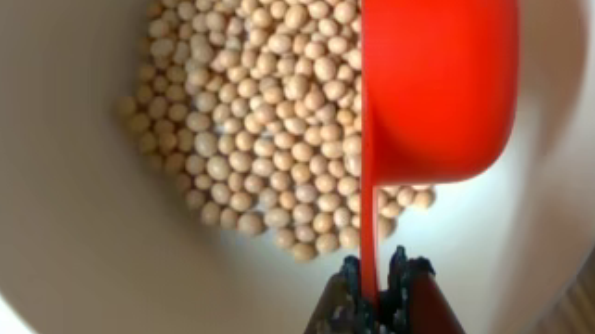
(1) If you stretched a string from the spot at pixel [568, 43] straight to the spot at pixel [0, 305], how long would it be?
[a] 15.1 centimeters [b] 24.0 centimeters
Solution: [a]
(2) distance camera the spot at pixel [568, 43]
[a] 4.7 centimeters [b] 8.4 centimeters [c] 15.1 centimeters
Solution: [c]
(3) closer one? the spot at pixel [86, 43] / the spot at pixel [0, 305]
[a] the spot at pixel [86, 43] [b] the spot at pixel [0, 305]
Solution: [b]
(4) Figure out whether the spot at pixel [41, 188] or the spot at pixel [571, 238] is nearer the camera.
[a] the spot at pixel [41, 188] [b] the spot at pixel [571, 238]
Solution: [b]
(5) How far from the camera would you say the spot at pixel [136, 294] is?
[a] 2.0 centimeters [b] 17.2 centimeters [c] 8.4 centimeters [d] 4.1 centimeters
Solution: [b]
(6) Tell me how far into the scene the spot at pixel [50, 236] sits, measured from the camera.
[a] 9.1 centimeters [b] 53.7 centimeters [c] 29.8 centimeters [d] 16.5 centimeters
Solution: [d]
